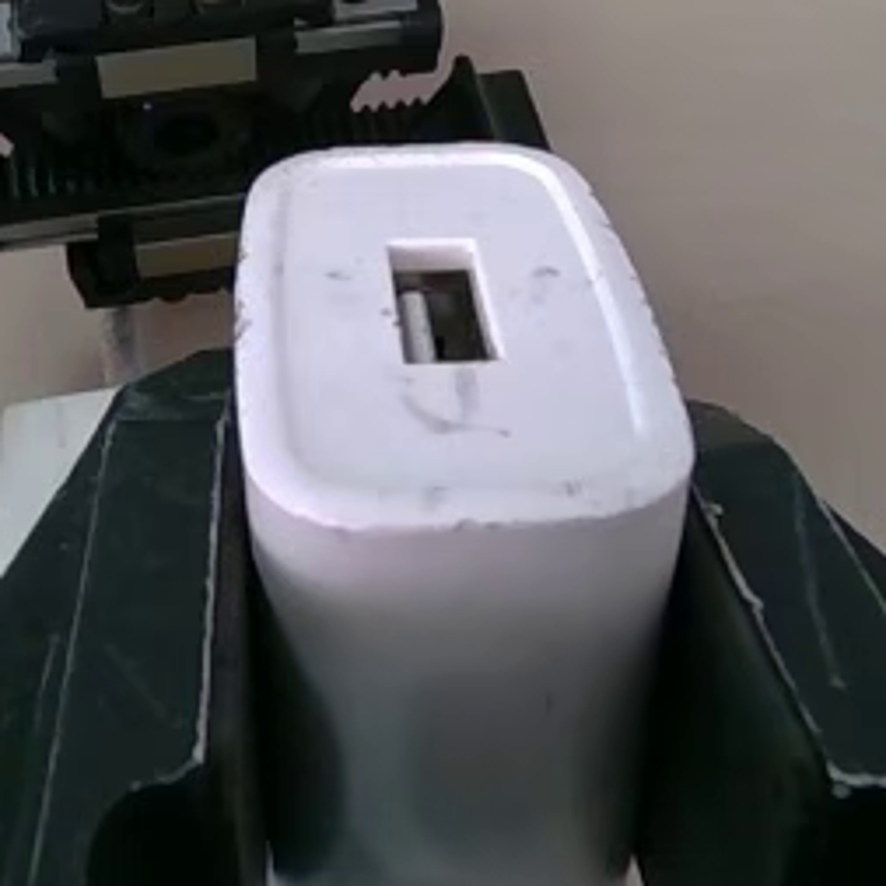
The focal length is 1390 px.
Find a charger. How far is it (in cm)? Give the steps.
Location: (446, 457)
Endpoints: (267, 609), (663, 609)
Span in the image = 663 - 267 = 396 px
Real span ~ 2.0 cm
Distance from the camera = focal length * real span / span in the image = 1390 * 2.0 / 396 = 7.0 cm
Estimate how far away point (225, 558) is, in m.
0.07
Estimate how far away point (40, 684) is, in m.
0.06
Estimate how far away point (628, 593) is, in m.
0.07
